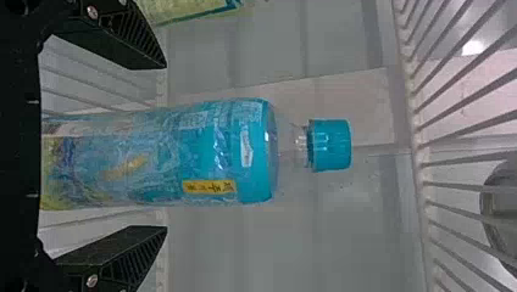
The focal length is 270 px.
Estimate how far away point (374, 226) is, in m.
0.282
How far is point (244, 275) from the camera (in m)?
0.309
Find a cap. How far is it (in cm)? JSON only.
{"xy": [332, 146], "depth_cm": 14.1}
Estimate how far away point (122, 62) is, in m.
0.158
